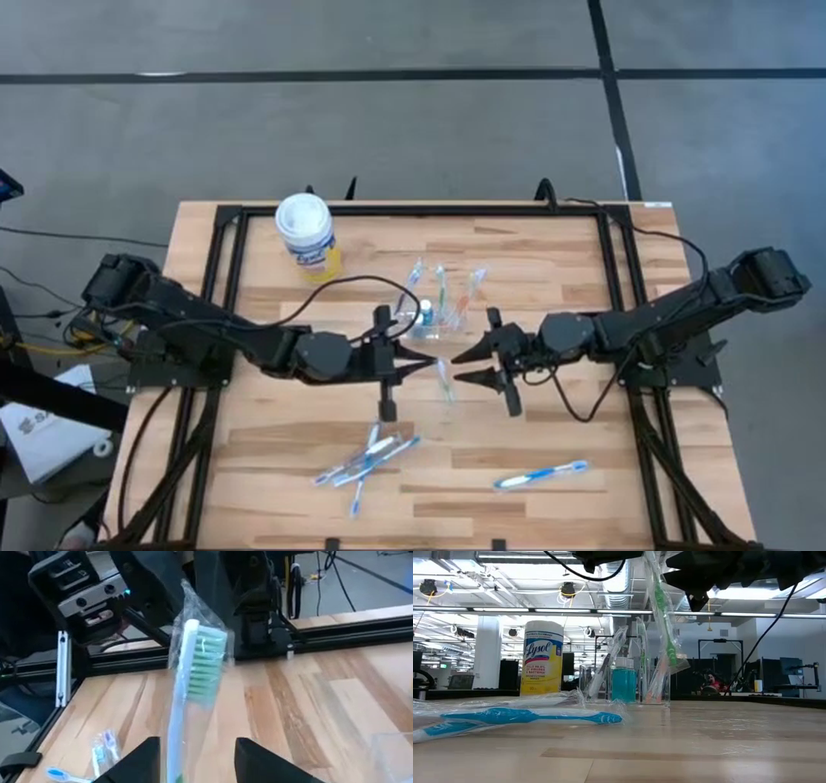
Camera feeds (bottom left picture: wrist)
remaining stroke from the jaw tips to the wrapped green toothbrush at [186, 696]: 0.5 inches
horizontal and vertical gripper correction for the wrapped green toothbrush at [186, 696]: Left: 0.2 inches / up: 0.6 inches
